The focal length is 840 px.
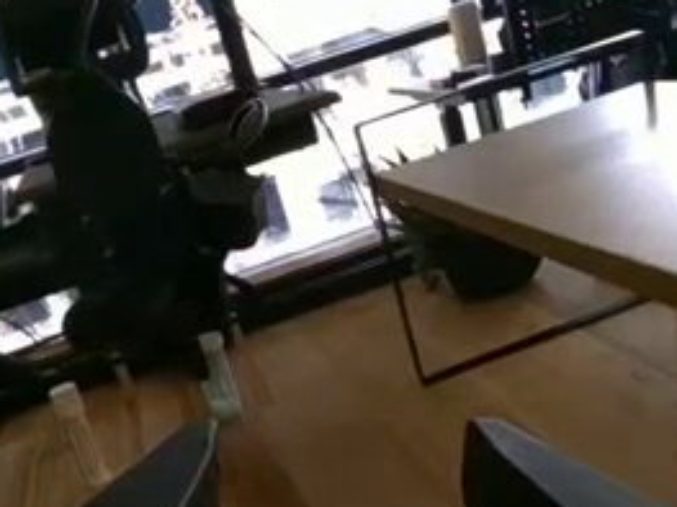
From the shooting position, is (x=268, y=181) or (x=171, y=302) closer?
(x=171, y=302)

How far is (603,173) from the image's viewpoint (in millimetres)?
391

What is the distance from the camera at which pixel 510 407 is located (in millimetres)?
509

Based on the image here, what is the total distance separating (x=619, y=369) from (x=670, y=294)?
0.910 feet

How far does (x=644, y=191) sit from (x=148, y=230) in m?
0.292

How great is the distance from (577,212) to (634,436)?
0.169 meters

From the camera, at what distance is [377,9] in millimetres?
3591

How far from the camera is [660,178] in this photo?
0.362 metres

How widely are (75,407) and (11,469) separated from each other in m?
0.113

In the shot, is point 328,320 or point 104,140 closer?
point 104,140

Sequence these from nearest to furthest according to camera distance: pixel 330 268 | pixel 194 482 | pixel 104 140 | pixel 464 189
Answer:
pixel 194 482
pixel 464 189
pixel 104 140
pixel 330 268

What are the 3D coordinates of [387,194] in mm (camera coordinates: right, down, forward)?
(28, -34, 498)

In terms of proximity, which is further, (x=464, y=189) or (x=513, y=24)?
(x=513, y=24)

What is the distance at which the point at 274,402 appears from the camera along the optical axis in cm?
59.9

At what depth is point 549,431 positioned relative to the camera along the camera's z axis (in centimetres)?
47.6

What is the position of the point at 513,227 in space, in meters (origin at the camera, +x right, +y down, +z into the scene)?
(0.071, -0.010, 0.352)

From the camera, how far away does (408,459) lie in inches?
18.97

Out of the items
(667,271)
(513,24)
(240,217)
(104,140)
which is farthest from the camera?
(513,24)

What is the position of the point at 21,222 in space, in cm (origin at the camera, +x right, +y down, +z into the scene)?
(-43.1, -4.2, 111.1)

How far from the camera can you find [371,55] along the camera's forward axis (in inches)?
142.22

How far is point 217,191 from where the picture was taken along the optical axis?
0.545 metres

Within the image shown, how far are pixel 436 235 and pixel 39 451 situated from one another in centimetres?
35.9

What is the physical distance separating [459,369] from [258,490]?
16.7 cm
